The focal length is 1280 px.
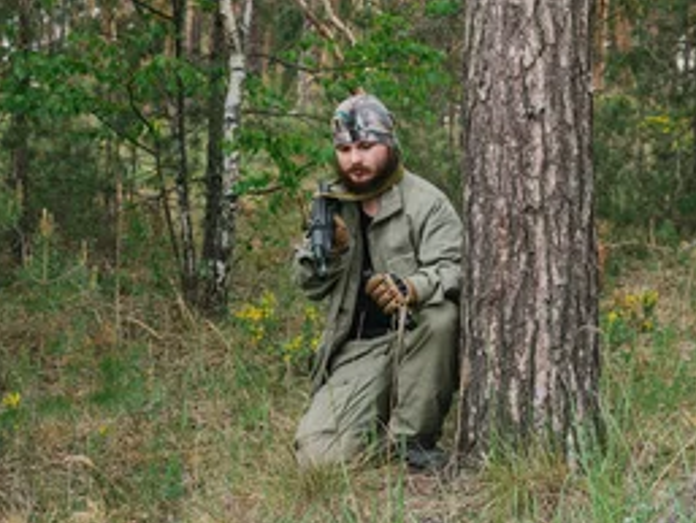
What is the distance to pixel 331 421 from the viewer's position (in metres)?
4.84

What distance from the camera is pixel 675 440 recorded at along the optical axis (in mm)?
4395

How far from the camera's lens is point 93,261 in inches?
334

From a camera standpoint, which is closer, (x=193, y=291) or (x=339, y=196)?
(x=339, y=196)

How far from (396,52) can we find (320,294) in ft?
7.11

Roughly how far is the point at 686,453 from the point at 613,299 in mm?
3030

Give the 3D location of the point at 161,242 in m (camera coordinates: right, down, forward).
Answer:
(-1.27, -0.13, 8.68)

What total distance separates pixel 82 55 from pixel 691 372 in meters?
3.89

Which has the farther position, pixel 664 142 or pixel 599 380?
pixel 664 142

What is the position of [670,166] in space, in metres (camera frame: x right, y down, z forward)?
(2.39, -0.70, 9.39)

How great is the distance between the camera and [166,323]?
7.18 metres

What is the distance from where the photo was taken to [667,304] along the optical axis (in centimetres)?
753

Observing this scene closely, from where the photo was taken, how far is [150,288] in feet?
26.0

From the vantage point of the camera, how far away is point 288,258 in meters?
9.24

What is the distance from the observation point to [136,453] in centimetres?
519

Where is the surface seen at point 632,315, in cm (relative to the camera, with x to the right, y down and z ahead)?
(134, 25, 603)

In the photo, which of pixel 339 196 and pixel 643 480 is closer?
pixel 643 480

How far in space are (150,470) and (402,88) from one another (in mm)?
2745

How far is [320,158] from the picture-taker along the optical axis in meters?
6.70

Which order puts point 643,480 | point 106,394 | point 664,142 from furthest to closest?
point 664,142, point 106,394, point 643,480

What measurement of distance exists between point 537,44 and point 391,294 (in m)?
1.05

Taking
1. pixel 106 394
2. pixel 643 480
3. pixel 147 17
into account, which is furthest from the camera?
pixel 147 17

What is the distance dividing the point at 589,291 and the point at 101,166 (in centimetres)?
530
